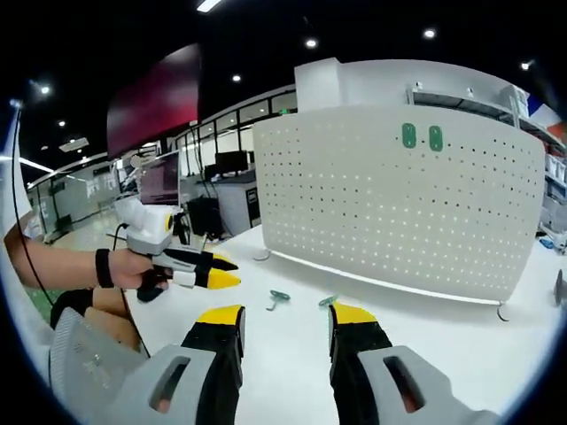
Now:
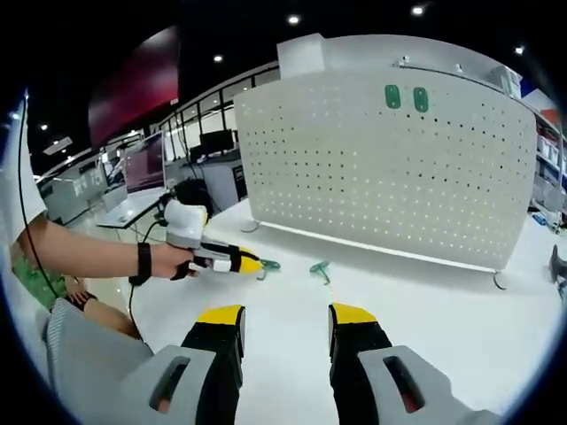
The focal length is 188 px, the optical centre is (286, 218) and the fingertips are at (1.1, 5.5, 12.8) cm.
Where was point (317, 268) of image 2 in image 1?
[326, 302]
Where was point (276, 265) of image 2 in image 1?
[286, 296]
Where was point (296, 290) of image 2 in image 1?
[304, 322]
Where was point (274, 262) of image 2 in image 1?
[284, 294]
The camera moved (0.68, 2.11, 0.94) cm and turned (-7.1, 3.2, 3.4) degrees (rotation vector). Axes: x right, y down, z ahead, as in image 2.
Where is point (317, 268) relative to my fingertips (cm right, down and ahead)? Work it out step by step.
Match in image 1: (326, 302)
Lens distortion: small
Corrected for the turn = (326, 302) rotated by (7.1, -3.2, -3.4) degrees = (318, 273)
Shift in y = 273 - 268 = 5 px, too small to triangulate
Depth by eye ≈ 34.1 cm
Right of the camera ≈ 5.9 cm
Down from the camera ≈ 9.4 cm
From the fingertips = (right, down, depth) - fingertips = (5.9, 9.4, 34.1) - (1.1, 5.5, 12.8) = (4.8, 3.9, 21.3) cm
Between the fingers? no
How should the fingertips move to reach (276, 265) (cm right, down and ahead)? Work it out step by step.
Match in image 1: (286, 296)
Lens distortion: small
Corrected for the turn = (286, 296) rotated by (7.1, -3.2, -3.4) degrees = (279, 270)
Shift in y = 270 - 265 = 5 px, too small to triangulate
Depth by eye ≈ 36.5 cm
Right of the camera = (x - centre x) · depth / focal length = (276 - 286) · 36.5 / 188 = -1.9 cm
Down from the camera = (y - centre y) · depth / focal length = (265 - 218) · 36.5 / 188 = 9.1 cm
From the fingertips = (right, down, depth) - fingertips = (-1.9, 9.1, 36.5) - (1.1, 5.5, 12.8) = (-3.0, 3.6, 23.7) cm
Between the fingers? no
